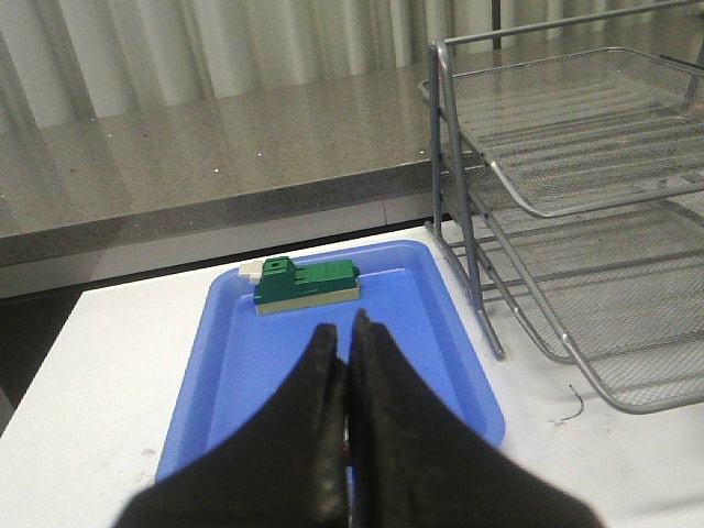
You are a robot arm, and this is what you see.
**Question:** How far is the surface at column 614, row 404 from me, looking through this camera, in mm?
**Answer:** I'd estimate 319 millimeters.

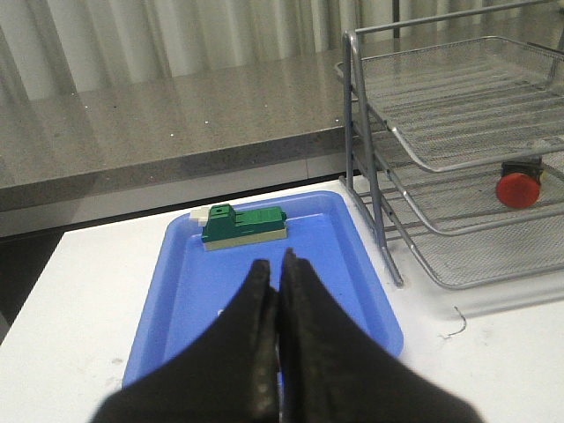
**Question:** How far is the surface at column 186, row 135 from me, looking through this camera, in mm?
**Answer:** I'd estimate 784 millimeters.

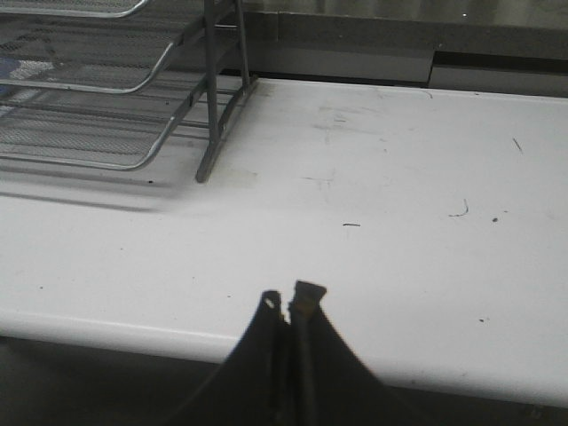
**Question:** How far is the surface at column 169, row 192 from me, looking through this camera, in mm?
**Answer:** I'd estimate 418 millimeters.

